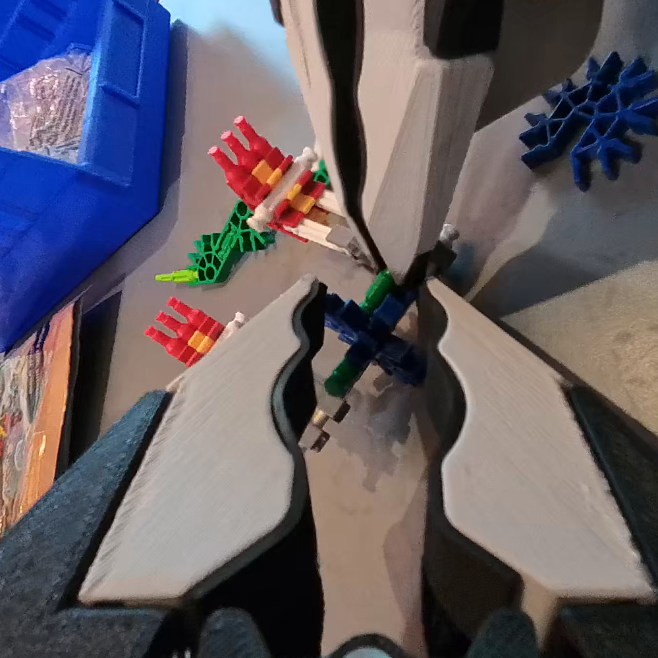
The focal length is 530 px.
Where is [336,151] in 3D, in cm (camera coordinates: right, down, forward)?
(0.3, -4.2, 13.0)

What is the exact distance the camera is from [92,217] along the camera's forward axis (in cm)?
33.6

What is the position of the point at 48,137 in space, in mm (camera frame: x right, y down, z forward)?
(-180, -124, 370)

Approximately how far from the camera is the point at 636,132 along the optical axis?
13.2 centimetres

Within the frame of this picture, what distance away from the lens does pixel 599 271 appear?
132mm

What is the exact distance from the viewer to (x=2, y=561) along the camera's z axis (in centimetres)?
7.0

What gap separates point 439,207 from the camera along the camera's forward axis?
118 mm

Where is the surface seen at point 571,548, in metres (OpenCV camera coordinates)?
(0.031, 0.028, 0.064)

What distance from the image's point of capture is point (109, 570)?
0.221ft

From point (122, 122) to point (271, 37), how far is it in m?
0.10

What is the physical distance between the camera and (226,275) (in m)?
0.26

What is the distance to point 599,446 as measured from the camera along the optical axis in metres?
0.08

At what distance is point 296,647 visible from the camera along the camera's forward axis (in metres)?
0.17
